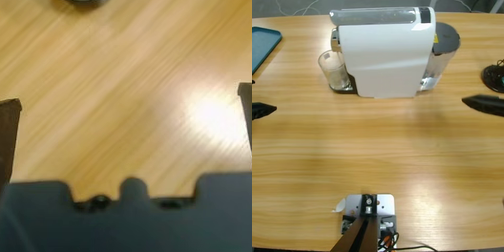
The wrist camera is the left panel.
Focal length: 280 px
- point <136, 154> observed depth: 28.0 cm.
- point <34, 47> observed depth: 28.9 cm.
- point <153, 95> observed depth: 28.9 cm.
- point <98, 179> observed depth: 27.5 cm.
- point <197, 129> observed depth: 28.7 cm.
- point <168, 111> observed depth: 28.8 cm.
